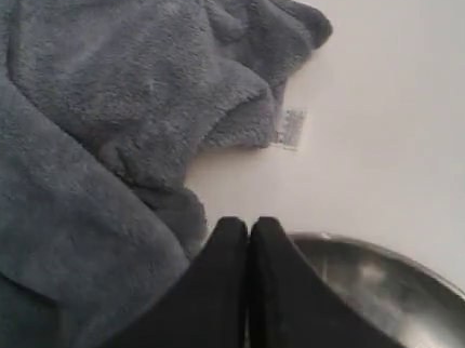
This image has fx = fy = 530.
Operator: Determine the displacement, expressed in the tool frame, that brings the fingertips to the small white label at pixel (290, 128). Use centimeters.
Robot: In the gripper's frame, the offset from the fingertips to the small white label at pixel (290, 128) is 3.3 centimeters right, 4.4 centimeters down and 22.7 centimeters forward.
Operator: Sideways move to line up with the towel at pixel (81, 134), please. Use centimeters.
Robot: Relative to the jaws, the side-to-side position of the towel at pixel (81, 134) is 8.6 centimeters left.
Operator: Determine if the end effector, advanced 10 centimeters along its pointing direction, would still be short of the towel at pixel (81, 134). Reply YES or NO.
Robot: YES
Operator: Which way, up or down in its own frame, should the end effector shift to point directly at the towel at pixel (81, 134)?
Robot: For pointing at the towel at pixel (81, 134), the required vertical shift in the end effector's frame is down.
